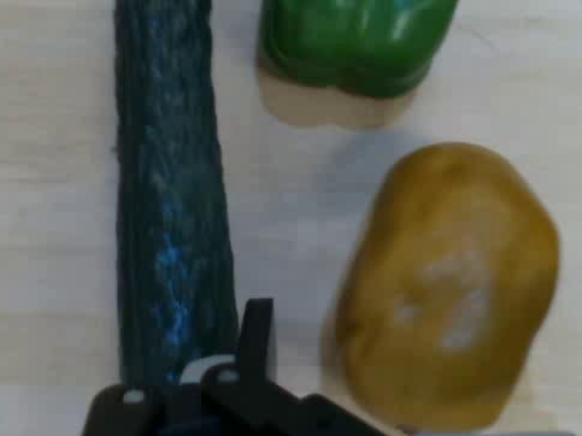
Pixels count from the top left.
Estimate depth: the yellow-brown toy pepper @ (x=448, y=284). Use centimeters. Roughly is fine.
About 21 centimeters from the camera.
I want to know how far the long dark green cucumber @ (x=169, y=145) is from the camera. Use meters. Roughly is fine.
It's about 0.24 meters away.
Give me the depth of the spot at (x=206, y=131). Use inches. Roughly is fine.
About 10 inches.
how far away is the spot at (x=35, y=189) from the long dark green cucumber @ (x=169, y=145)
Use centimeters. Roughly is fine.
About 7 centimeters apart.
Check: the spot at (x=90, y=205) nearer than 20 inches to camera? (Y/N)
Y
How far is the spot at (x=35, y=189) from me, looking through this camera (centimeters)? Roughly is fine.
Roughly 27 centimeters from the viewpoint.
